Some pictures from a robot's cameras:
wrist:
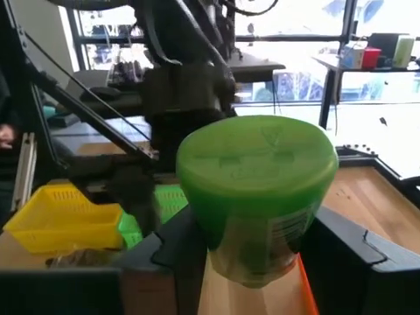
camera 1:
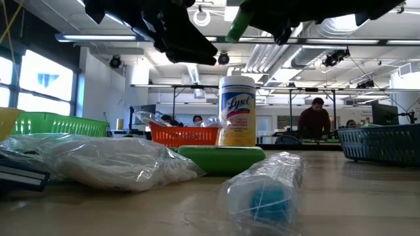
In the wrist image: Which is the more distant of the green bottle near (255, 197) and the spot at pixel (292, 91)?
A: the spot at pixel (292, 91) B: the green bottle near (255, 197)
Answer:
A
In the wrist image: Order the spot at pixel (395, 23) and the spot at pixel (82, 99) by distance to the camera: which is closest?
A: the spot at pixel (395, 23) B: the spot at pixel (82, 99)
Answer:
B
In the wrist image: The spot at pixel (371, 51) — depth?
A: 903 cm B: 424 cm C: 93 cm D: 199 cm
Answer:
D
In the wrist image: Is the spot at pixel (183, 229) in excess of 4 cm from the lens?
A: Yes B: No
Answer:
A
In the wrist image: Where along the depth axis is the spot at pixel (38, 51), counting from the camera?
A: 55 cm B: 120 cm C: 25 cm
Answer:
A
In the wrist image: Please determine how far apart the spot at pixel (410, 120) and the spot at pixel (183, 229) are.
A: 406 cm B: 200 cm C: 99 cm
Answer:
A
